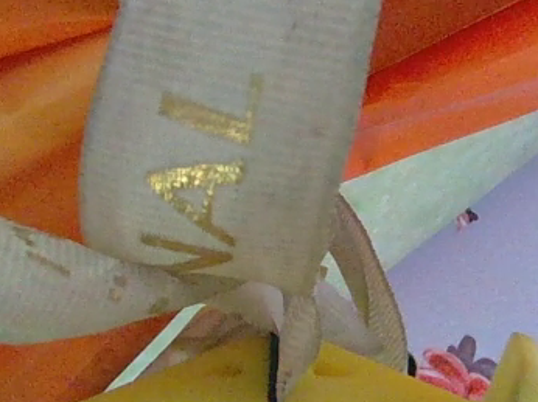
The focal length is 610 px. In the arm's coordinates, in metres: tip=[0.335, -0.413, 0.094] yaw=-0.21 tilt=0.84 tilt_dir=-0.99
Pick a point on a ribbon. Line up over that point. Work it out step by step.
Ribbon: pixel (226, 78)
Where the gripper would land: (56, 33)
Offset right in the image ≈ 0.006 m
Offset up in the image ≈ 0.043 m, ignoring height (the point only appears below the landing spot because of the viewpoint)
Image right, in the arm's axes = (cos(yaw), sin(yaw)) = (cos(-0.21), sin(-0.21)) = (0.978, -0.208)
Image up, in the arm's axes = (-sin(yaw), cos(yaw)) = (0.208, 0.978)
Move = offset right * image right + offset up * image up = 0.006 * (0.978, -0.208) + 0.043 * (0.208, 0.978) = (0.015, 0.041) m
New position = tip + move = (0.335, -0.413) + (0.015, 0.041) = (0.350, -0.372) m
Distance to move = sqrt(0.015^2 + 0.041^2) = 0.044 m
Already lined up (within 0.02 m)? 0.044 >= 0.02, so no
